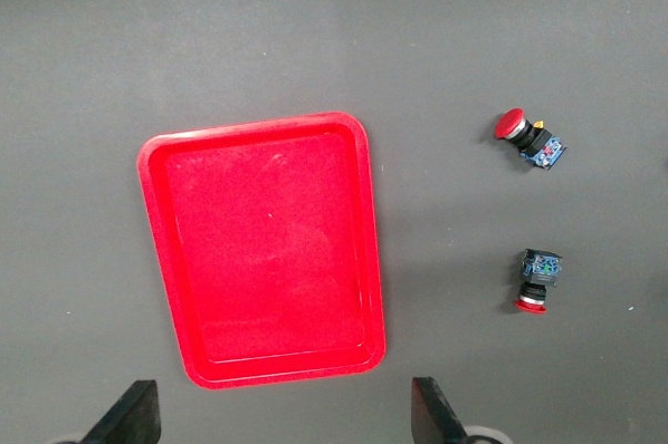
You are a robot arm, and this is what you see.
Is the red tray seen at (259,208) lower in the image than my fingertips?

no

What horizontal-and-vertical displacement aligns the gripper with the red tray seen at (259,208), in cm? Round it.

6 to the left; 7 up

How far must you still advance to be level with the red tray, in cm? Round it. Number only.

38

